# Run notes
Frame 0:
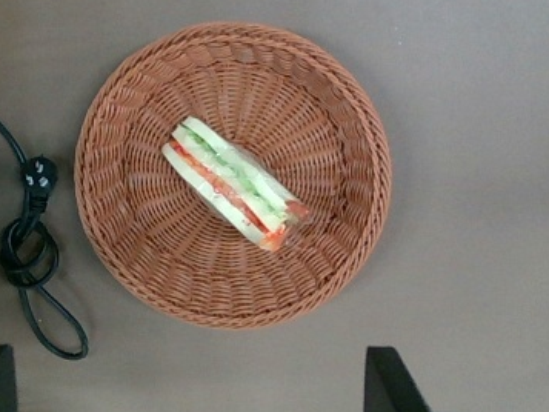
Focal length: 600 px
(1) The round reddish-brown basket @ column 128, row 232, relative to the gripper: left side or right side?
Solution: left
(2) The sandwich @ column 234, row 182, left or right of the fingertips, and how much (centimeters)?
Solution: right 1.0
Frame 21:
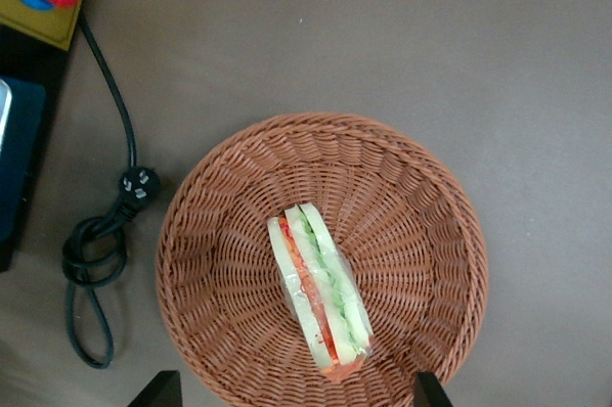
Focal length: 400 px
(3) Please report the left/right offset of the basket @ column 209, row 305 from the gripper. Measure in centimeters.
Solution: left 10.8
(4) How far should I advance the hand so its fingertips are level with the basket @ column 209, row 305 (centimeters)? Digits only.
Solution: 23.0
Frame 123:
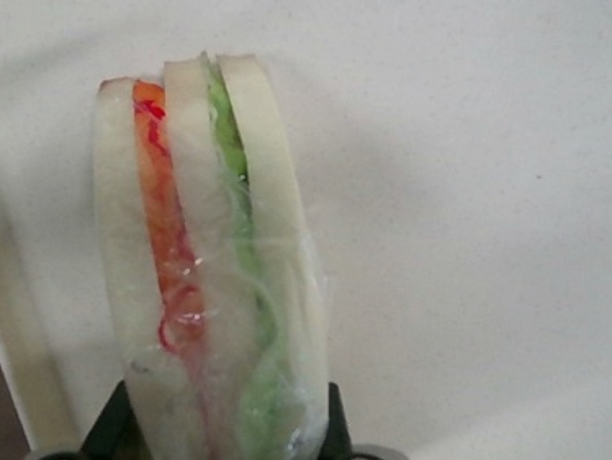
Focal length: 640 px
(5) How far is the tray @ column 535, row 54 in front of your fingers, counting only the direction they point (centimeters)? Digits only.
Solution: 3.8
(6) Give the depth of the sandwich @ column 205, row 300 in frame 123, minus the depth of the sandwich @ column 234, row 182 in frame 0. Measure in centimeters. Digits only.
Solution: -38.0
